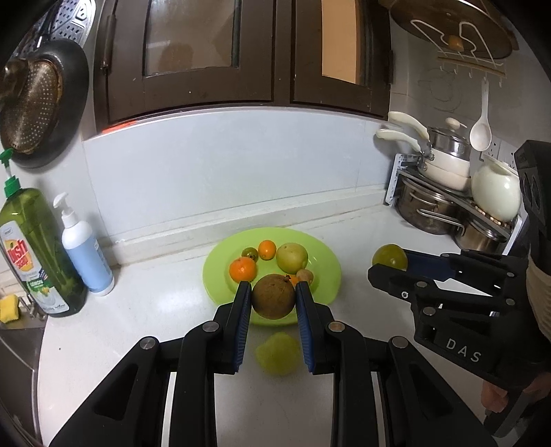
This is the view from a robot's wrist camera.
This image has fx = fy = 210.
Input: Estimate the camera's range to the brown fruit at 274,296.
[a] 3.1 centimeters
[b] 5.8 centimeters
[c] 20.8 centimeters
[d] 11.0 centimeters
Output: d
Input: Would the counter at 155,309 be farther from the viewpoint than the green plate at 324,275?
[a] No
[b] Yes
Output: a
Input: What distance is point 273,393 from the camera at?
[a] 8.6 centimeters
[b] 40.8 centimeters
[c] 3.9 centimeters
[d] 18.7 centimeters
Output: d
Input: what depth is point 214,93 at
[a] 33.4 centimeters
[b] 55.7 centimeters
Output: a
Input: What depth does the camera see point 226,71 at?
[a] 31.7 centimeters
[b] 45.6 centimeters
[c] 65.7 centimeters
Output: a
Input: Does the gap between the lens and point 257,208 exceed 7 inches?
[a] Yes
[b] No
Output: a
